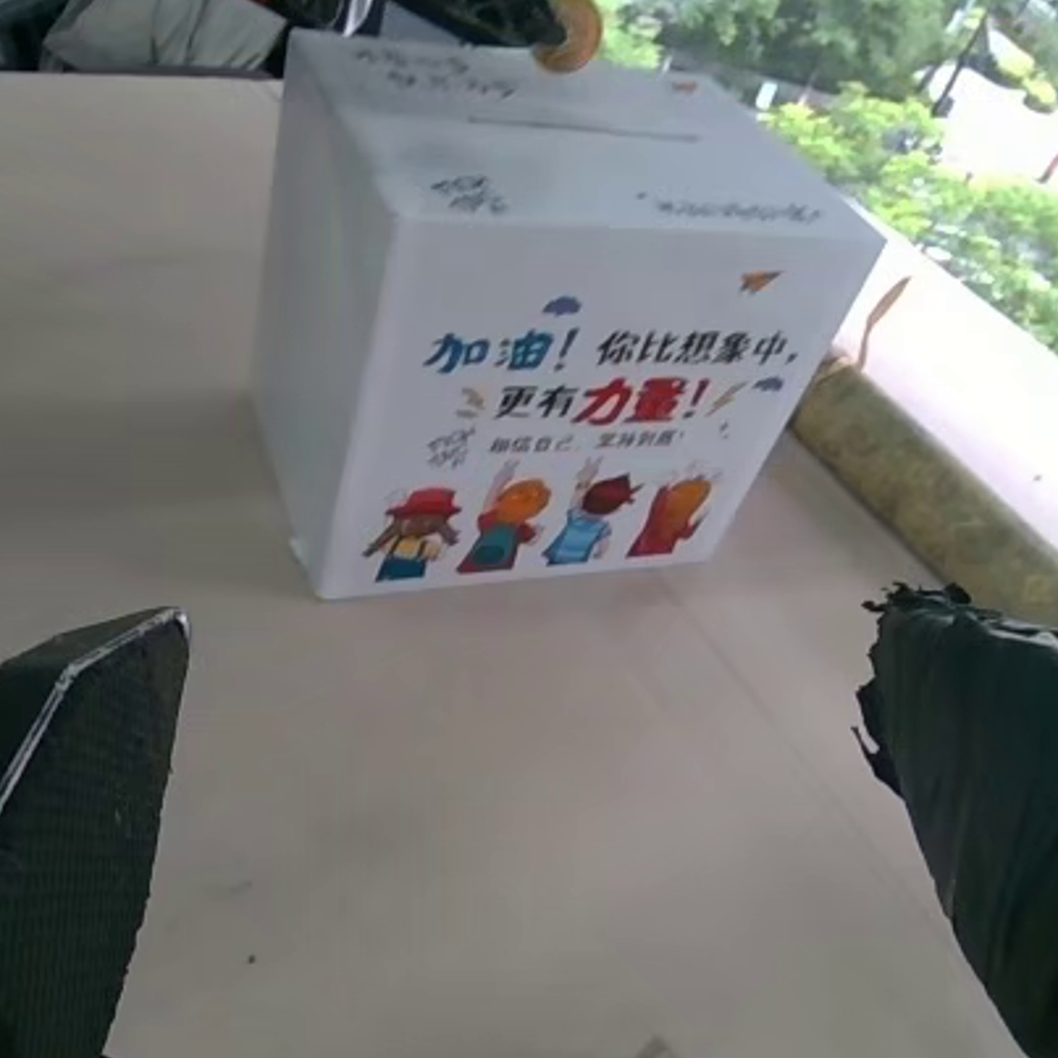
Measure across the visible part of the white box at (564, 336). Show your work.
Physical size ≈ 17.8 cm
Edge pixels: (538, 572), (595, 64)
Size in the image = √((595 - 538)² + (572 - 64)²) = 511 px
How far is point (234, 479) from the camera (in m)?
0.384
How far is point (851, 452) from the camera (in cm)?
44.8
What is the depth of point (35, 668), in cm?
7.8
